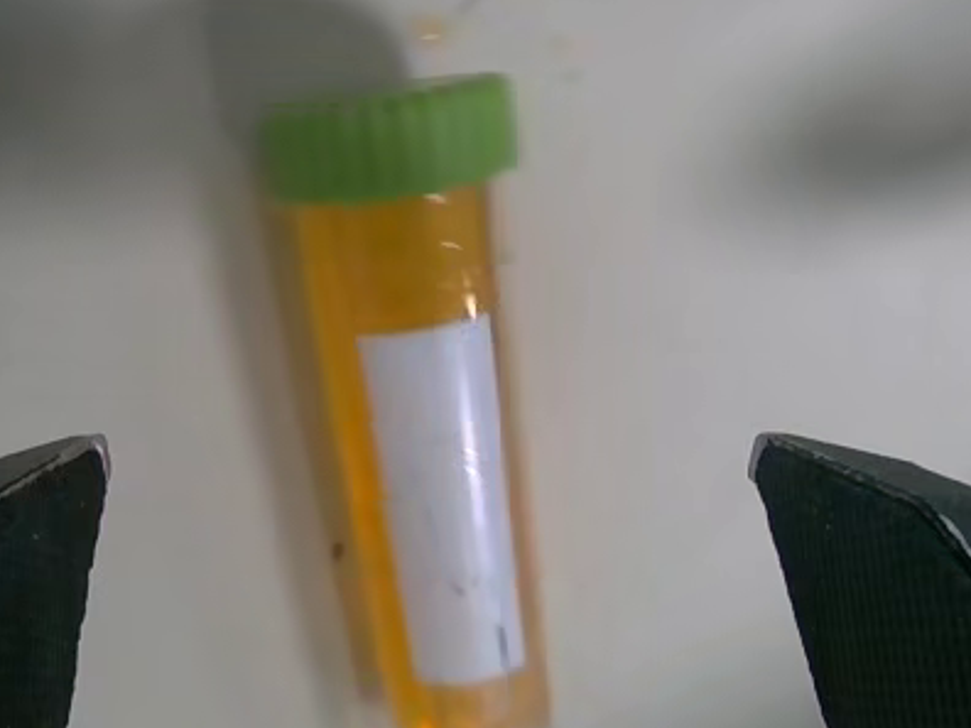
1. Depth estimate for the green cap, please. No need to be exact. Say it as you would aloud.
Thirteen centimetres.
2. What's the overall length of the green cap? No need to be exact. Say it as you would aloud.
Four centimetres.
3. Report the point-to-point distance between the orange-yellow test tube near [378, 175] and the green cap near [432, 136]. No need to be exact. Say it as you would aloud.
One centimetre.
